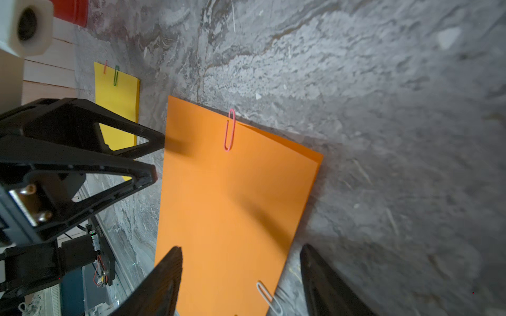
Question: does the white clip at pixel column 261, row 286 fall within 25 millimeters of gripper tips
(1) No
(2) Yes
Answer: (1)

Question: Should the hand be moved left or right to match up with the green paperclip at pixel column 116, row 68?
(1) left
(2) right
Answer: (1)

Question: After a 90 millimeters push forward along its pointing axis, is the end effector still shy of the orange document?
(1) Yes
(2) No
Answer: (2)

Question: The red paperclip at pixel column 227, row 149: lateral and vertical shift needed to align the TCP?
(1) left 12 millimeters and up 35 millimeters
(2) left 12 millimeters and down 35 millimeters
Answer: (1)

